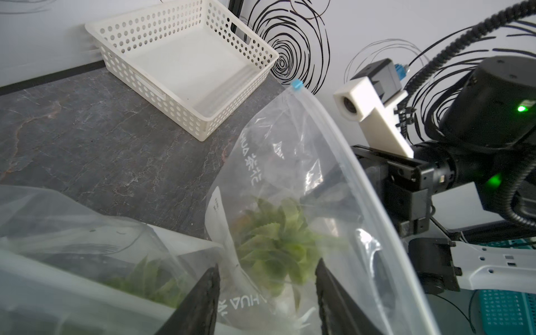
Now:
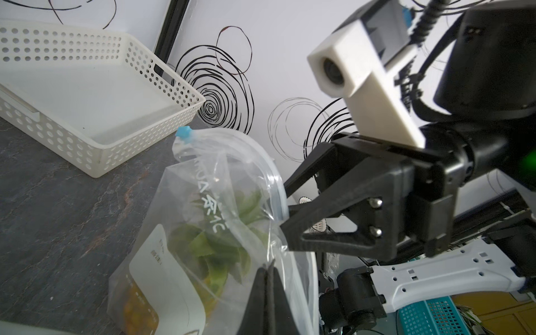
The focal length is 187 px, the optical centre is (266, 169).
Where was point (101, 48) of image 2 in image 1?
[188, 16]
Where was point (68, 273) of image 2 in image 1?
[197, 209]
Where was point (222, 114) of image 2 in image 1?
[294, 67]
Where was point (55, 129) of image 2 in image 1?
[175, 105]
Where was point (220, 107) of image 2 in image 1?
[291, 60]
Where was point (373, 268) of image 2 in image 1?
[456, 243]
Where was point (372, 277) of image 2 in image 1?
[451, 250]
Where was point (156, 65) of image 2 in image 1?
[232, 24]
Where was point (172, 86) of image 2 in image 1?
[247, 44]
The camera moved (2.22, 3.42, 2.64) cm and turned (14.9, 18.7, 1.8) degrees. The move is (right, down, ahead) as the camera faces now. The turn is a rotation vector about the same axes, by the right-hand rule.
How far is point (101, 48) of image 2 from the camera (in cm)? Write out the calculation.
Match in image 1: (188, 16)
Lens distortion: small, but non-square pixels can throw off triangulation
Estimated depth ≈ 45.3 cm
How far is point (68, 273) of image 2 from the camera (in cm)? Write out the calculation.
Match in image 1: (197, 209)
Lens distortion: small, but non-square pixels can throw off triangulation
Estimated depth ≈ 22.9 cm
